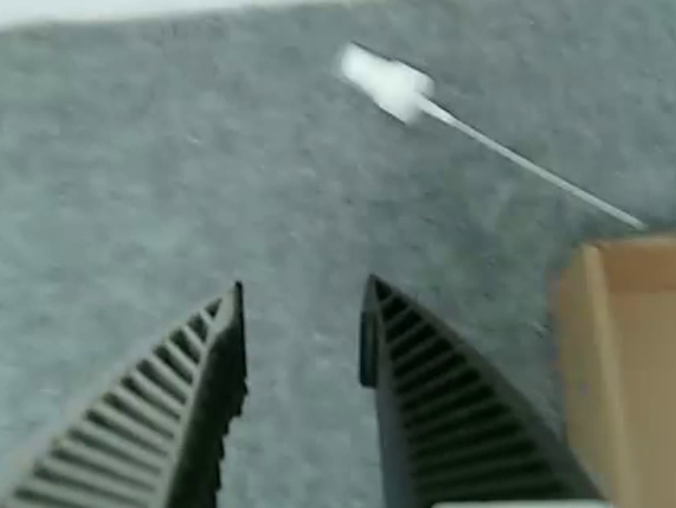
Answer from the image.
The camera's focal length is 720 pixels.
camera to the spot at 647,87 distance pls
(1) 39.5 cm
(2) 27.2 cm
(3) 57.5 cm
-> 1
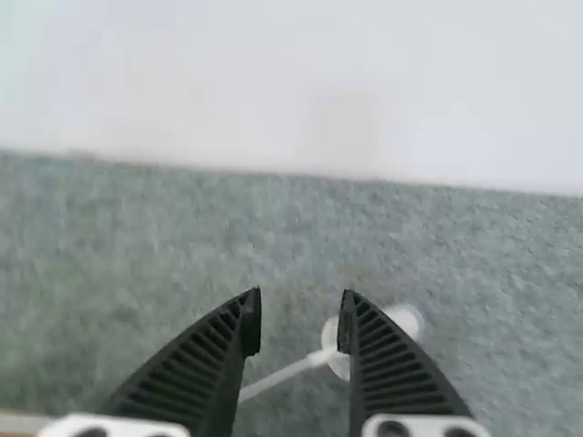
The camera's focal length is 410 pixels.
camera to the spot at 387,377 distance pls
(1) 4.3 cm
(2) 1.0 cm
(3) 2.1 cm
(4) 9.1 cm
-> 4
